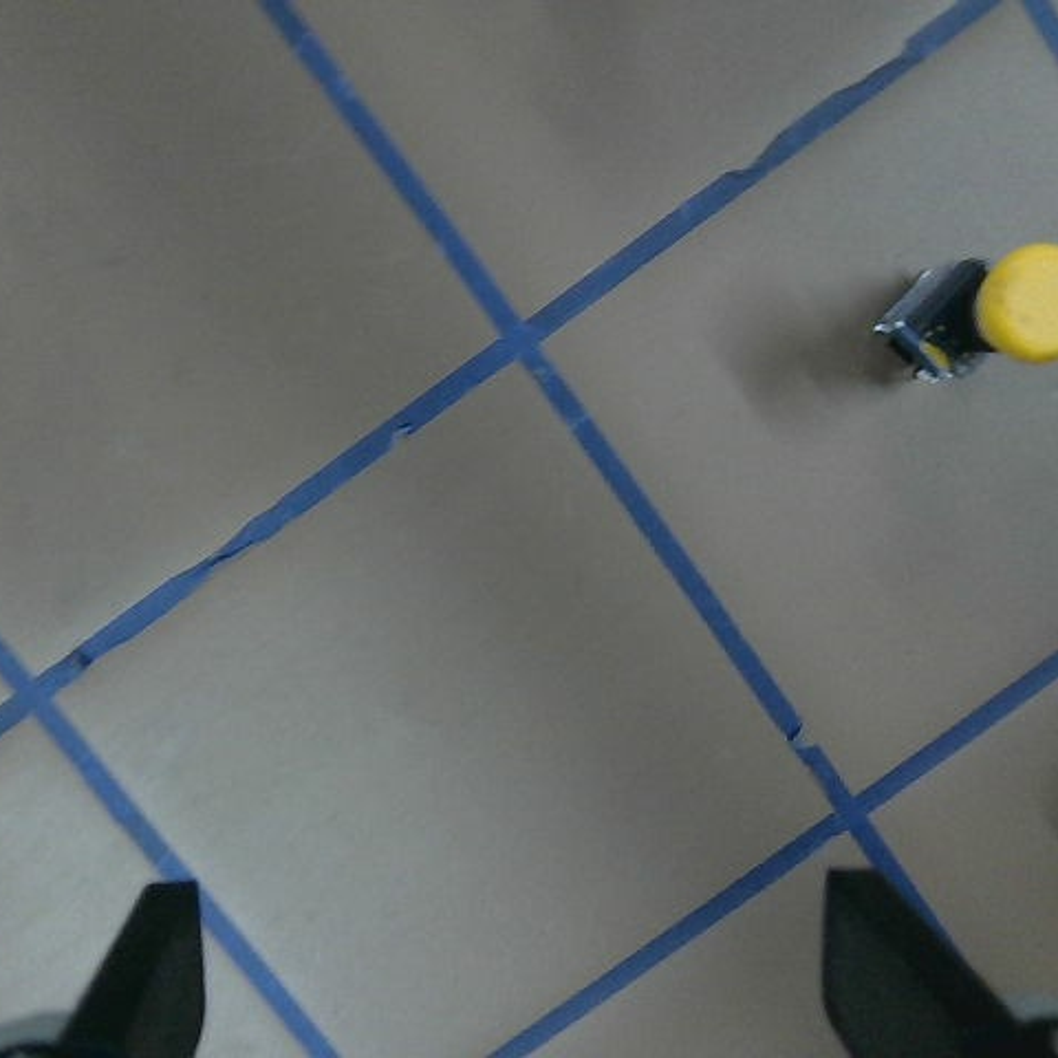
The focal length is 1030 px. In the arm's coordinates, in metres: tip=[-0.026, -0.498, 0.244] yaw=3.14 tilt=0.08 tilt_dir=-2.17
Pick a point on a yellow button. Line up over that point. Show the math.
Yellow button: pixel (1034, 307)
Spot straight below the gripper: (434, 645)
Offset right in the image ≈ 0.197 m
Offset up in the image ≈ 0.117 m
Image right, in the arm's axes = (cos(yaw), sin(yaw)) = (cos(3.14), sin(3.14)) = (-1.000, 0.002)
Image up, in the arm's axes = (-sin(yaw), cos(yaw)) = (-0.002, -1.000)
Move = offset right * image right + offset up * image up = 0.197 * (-1.000, 0.002) + 0.117 * (-0.002, -1.000) = (-0.197, -0.117) m
Goal = tip + move = (-0.026, -0.498) + (-0.197, -0.117) = (-0.223, -0.615) m
Distance to move = sqrt((-0.197)^2 + (-0.117)^2) = 0.229 m
Lined up before moving (within 0.02 m)? 0.229 >= 0.02, so no
